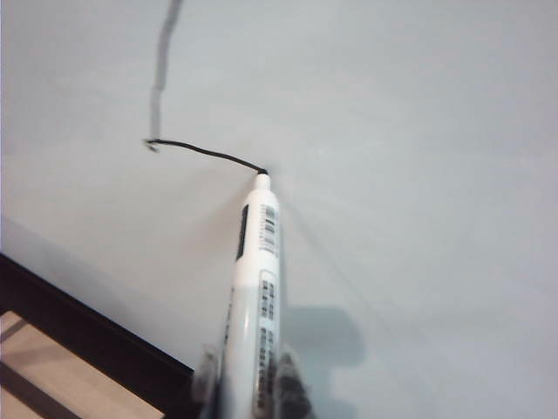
the surface at (228, 98) ↔ the surface at (484, 292) distance (mm) ... 133
closest to lens, the surface at (182, 168) or the surface at (228, 98) ... surface at (228, 98)
the surface at (370, 265) camera range (mm) ... 178
direct distance the surface at (182, 168)–the surface at (370, 265) (mm) ... 109
the surface at (45, 282) distance from the surface at (445, 143) (mm) ... 385
less depth (the surface at (445, 143) vs the surface at (197, 49)) ... surface at (445, 143)
which farther the surface at (484, 292) vs the surface at (45, 282) ... surface at (45, 282)
